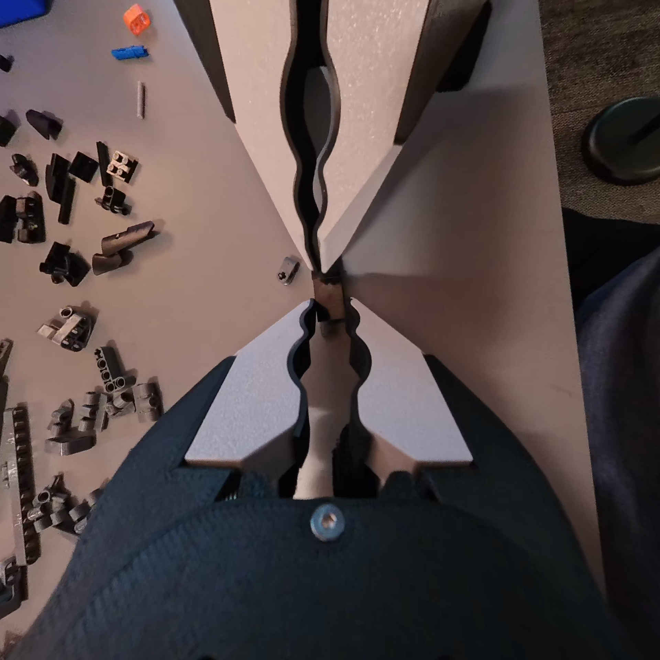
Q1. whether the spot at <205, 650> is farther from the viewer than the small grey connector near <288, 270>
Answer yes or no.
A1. No

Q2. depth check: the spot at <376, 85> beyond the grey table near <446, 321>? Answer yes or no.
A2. No

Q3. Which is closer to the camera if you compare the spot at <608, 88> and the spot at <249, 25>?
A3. The spot at <249, 25>

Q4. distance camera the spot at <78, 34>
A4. 19.8 cm

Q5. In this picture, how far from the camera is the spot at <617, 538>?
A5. 15.4 cm

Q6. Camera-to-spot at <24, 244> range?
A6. 19.9 cm

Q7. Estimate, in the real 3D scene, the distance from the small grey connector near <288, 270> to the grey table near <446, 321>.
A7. 9.2 cm

